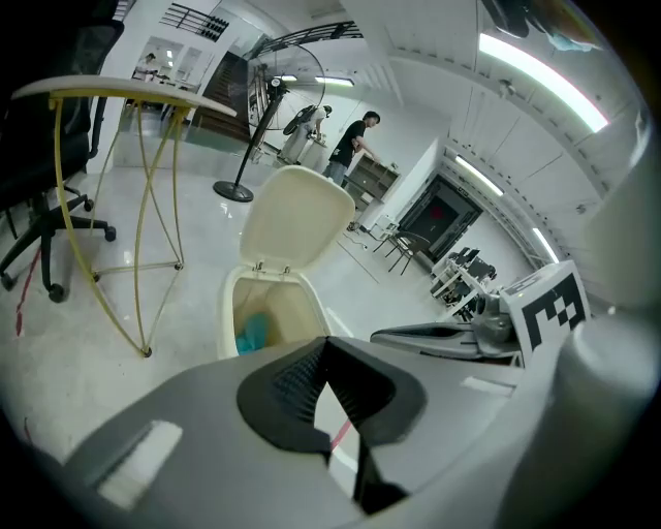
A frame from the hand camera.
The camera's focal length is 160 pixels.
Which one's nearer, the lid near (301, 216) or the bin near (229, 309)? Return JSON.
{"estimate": "bin"}
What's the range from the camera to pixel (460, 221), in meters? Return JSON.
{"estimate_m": 4.08}
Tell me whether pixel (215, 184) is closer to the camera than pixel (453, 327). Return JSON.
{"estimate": false}
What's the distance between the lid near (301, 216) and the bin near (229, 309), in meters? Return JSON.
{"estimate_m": 0.21}
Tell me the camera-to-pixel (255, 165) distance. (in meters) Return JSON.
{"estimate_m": 1.65}
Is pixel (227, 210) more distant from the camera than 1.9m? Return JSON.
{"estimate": false}
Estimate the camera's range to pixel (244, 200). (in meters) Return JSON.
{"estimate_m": 1.32}
